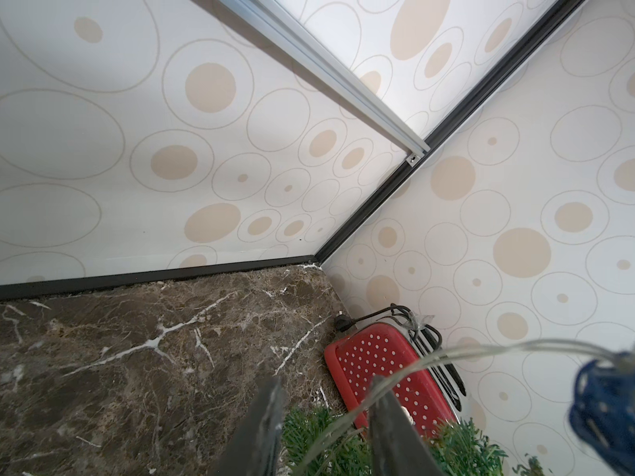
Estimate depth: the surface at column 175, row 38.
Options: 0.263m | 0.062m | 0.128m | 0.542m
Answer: 0.263m
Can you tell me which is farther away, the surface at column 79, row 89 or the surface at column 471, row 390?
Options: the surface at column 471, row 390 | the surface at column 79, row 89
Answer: the surface at column 471, row 390
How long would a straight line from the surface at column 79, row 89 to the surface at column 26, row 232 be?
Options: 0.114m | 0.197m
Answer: 0.197m
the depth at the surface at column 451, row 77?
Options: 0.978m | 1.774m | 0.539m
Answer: 0.539m
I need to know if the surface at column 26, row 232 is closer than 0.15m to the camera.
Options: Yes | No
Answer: No
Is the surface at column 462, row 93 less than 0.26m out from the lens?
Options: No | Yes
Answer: No
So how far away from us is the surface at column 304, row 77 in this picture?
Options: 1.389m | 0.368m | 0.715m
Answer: 0.368m
